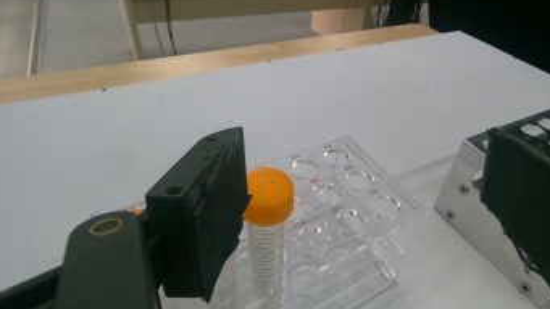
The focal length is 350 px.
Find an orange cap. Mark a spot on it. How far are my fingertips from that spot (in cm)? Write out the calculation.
Where the fingertips would meet: pixel (360, 165), depth ≈ 11.2 cm
Orange cap: pixel (268, 211), depth ≈ 12.4 cm
Ahead = object depth − fingertip depth = 12.4 − 11.2 = 1.2 cm
Right of the fingertips ≈ -3.1 cm
Down from the fingertips ≈ 1.7 cm
Distance = √(ahead² + right² + down²) = √(1.2² + (-3.1)² + 1.7²) = 3.7 cm
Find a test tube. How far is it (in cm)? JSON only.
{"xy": [270, 185], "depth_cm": 12.9}
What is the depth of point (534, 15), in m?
1.121
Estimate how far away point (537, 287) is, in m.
0.228
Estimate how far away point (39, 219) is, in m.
0.245
